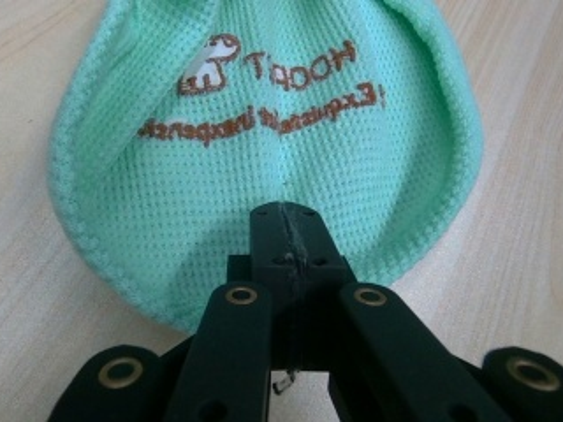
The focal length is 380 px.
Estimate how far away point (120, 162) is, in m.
0.096
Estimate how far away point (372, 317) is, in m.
0.063
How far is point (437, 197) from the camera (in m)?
0.106
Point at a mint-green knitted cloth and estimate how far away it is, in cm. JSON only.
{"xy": [243, 104], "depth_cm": 10.2}
